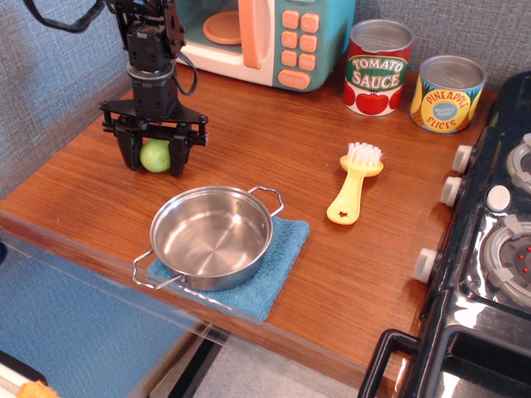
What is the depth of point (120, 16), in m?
0.410
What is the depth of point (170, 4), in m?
0.401
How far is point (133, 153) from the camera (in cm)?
49.6
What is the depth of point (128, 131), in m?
0.474
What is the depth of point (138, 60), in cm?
42.8
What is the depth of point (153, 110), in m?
0.458
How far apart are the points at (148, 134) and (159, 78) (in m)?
0.071
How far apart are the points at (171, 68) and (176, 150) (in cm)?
7.8
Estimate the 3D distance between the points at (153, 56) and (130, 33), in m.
0.025
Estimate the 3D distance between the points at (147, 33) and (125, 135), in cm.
10.5
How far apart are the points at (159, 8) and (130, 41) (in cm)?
4.2
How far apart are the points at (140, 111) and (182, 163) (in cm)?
6.4
